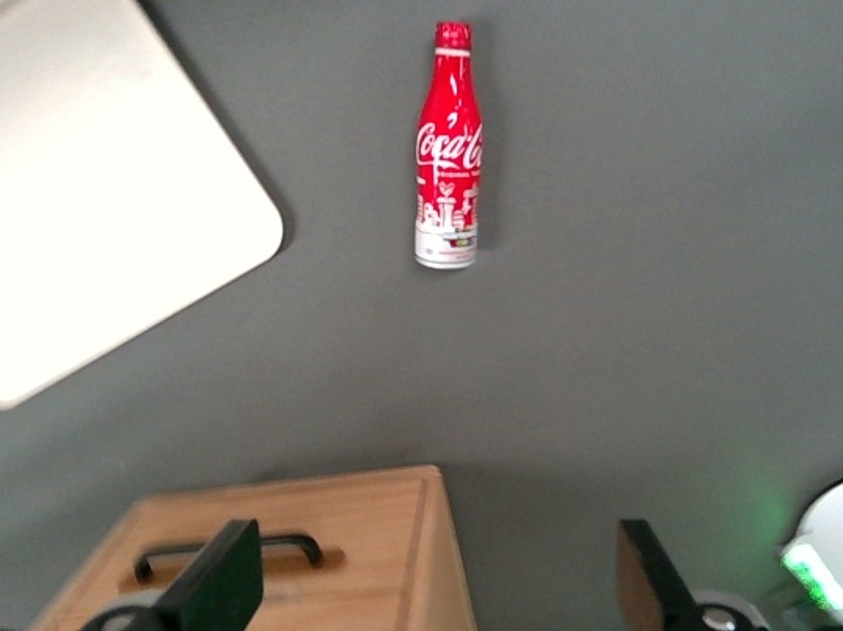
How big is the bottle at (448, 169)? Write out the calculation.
True size: about 18.5 cm
Endpoints: (447, 269), (450, 22)
Size in pixels = sqrt((450 - 447)^2 + (269 - 22)^2) = 247 px
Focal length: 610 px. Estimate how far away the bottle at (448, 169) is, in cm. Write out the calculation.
Depth = focal length * true size / size in pixels = 610 * 18.5 / 247 = 45.7 cm
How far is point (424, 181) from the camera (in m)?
0.476
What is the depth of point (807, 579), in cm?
65.3
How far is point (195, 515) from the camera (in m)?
0.625
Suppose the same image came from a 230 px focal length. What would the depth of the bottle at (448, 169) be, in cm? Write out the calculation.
Depth = focal length * true size / size in pixels = 230 * 18.5 / 247 = 17.2 cm
